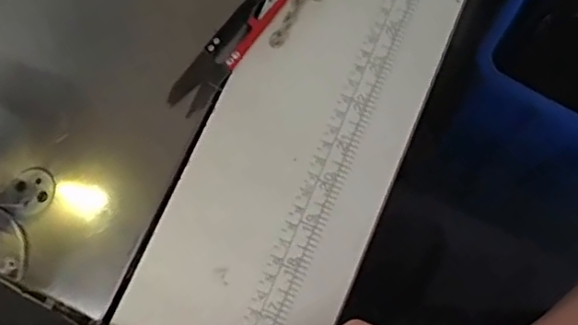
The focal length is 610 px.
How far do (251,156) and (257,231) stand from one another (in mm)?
44

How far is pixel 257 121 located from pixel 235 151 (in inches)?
0.85

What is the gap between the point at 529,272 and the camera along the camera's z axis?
0.45 m

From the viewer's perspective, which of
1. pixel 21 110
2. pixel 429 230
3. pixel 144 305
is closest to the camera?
pixel 144 305

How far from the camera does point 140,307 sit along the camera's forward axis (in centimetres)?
34.5

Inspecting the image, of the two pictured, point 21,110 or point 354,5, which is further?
point 21,110

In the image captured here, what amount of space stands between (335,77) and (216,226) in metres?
0.11

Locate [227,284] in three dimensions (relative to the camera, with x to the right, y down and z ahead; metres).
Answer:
(-0.033, 0.067, 0.345)

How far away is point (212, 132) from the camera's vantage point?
0.36m

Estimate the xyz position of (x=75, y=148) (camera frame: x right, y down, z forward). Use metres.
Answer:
(-0.149, -0.010, 0.442)

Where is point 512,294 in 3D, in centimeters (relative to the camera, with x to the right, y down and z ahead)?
(17.1, 10.1, 45.6)

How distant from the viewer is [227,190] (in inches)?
14.00

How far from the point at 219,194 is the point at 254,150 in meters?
0.03

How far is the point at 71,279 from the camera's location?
45.0 cm

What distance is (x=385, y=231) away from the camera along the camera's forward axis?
49.5 cm

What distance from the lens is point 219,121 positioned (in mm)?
362

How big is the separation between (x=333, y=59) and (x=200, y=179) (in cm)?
10.6

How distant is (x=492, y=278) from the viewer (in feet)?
1.52

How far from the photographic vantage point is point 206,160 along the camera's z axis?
0.36 m

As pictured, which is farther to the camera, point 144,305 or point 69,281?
point 69,281

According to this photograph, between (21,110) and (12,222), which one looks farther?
(21,110)

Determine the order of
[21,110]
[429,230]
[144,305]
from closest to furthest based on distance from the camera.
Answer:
[144,305] < [21,110] < [429,230]

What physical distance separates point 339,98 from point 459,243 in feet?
0.61
